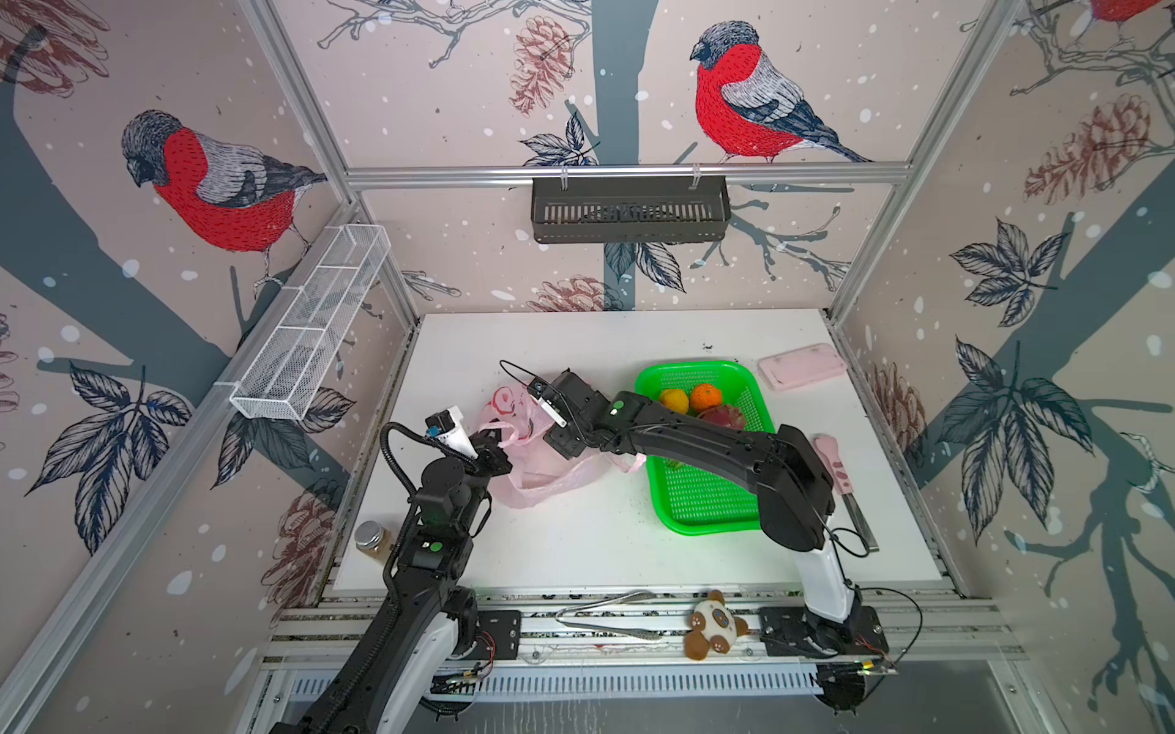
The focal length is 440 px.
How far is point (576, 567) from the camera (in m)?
0.82
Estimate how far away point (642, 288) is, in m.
1.24
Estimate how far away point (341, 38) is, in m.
0.80
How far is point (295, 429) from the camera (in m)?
0.84
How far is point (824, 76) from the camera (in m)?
0.86
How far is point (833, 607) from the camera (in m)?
0.62
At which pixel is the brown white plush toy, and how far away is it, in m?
(713, 626), 0.731 m
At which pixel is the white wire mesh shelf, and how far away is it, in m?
(301, 337), 0.776 m
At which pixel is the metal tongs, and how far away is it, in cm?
(625, 596), 78.0 cm
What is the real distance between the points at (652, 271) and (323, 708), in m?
1.04
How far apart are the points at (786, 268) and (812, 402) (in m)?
0.37
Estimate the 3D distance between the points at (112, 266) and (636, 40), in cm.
85.0
